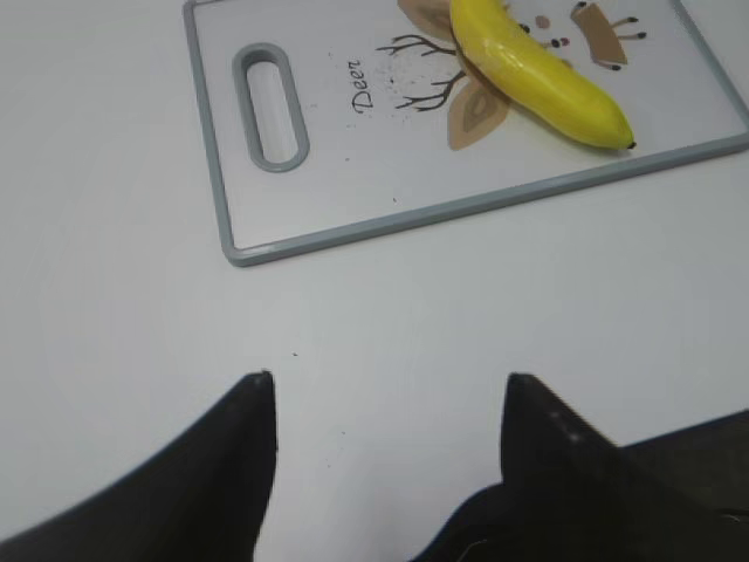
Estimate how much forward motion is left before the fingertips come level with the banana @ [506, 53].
Roughly 30.2 cm.
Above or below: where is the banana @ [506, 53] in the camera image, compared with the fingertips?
Above.
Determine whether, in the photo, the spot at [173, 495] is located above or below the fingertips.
Below.
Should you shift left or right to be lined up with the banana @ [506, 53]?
Right.
